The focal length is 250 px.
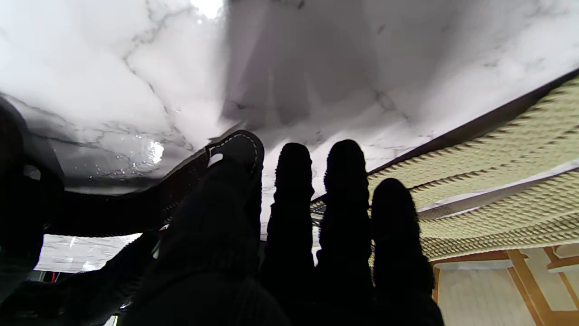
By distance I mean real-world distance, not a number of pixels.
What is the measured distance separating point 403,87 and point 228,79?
2.85 inches

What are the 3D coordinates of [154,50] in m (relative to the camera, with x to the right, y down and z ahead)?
(-0.047, -0.044, 0.089)

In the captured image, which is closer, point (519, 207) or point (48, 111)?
point (48, 111)

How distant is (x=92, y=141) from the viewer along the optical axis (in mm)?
139

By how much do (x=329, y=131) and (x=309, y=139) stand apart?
0.01 metres

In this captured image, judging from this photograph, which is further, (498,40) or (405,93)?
(405,93)

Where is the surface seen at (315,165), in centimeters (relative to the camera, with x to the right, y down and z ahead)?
(2.0, -0.5, 16.0)

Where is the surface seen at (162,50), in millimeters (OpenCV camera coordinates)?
(-44, -44, 89)

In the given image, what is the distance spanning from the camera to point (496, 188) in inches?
7.42

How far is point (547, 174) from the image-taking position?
0.17 meters

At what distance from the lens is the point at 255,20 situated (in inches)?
3.13

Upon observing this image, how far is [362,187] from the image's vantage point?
0.10 meters

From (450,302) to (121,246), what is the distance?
58.2 centimetres

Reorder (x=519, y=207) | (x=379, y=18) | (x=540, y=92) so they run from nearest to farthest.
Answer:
(x=379, y=18), (x=540, y=92), (x=519, y=207)

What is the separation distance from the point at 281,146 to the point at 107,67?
85 millimetres

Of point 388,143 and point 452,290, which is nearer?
point 388,143

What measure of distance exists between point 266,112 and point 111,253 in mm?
461

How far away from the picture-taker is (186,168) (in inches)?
6.26

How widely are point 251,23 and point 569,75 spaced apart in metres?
0.13

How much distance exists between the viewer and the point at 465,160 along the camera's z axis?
0.13m

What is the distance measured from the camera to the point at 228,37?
0.09 meters

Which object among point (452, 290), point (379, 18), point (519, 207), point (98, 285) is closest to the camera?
point (379, 18)

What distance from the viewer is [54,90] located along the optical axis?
106mm
